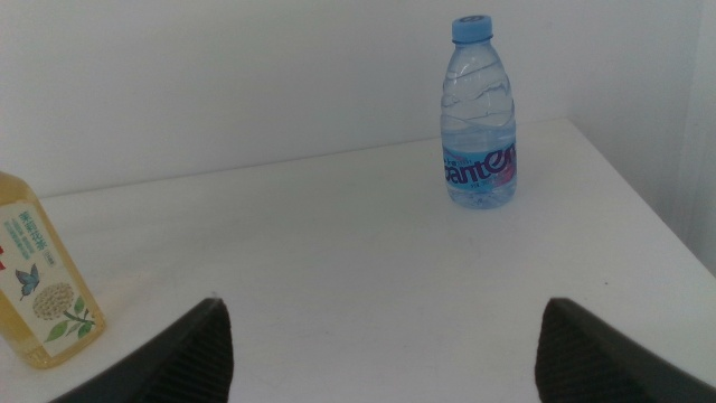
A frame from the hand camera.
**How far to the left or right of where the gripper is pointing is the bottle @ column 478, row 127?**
right by 9.6 centimeters

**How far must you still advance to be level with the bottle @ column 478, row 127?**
32.8 centimeters

